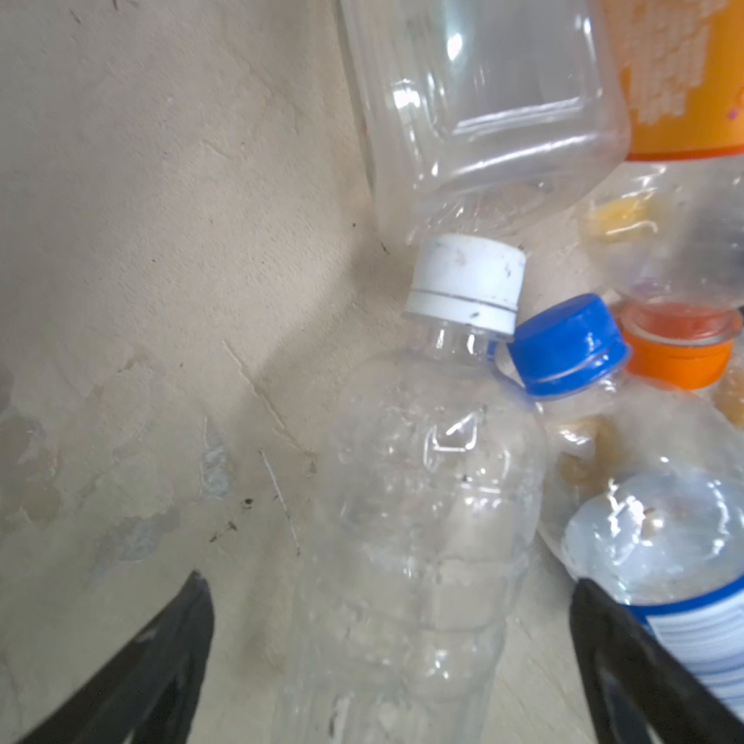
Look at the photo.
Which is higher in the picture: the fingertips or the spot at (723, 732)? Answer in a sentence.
In the picture, the fingertips appear higher than the spot at (723, 732).
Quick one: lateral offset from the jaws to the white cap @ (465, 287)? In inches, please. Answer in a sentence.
The lateral offset of the white cap @ (465, 287) from the gripper fingertips is 0.8 in to the right.
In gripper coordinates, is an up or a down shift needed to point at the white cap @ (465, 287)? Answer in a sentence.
To aim directly at the white cap @ (465, 287), the end effector must shift, in its own frame, up.
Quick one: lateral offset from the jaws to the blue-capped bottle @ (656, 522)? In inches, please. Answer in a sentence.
The lateral offset of the blue-capped bottle @ (656, 522) from the gripper fingertips is 2.7 in to the right.
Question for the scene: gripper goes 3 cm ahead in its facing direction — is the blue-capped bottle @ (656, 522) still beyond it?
No.
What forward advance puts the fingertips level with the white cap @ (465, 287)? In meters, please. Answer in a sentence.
The along-axis distance from the fingertips to the white cap @ (465, 287) works out to 0.040 m.
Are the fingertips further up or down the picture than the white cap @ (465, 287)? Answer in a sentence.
In the picture, the fingertips appear further down.
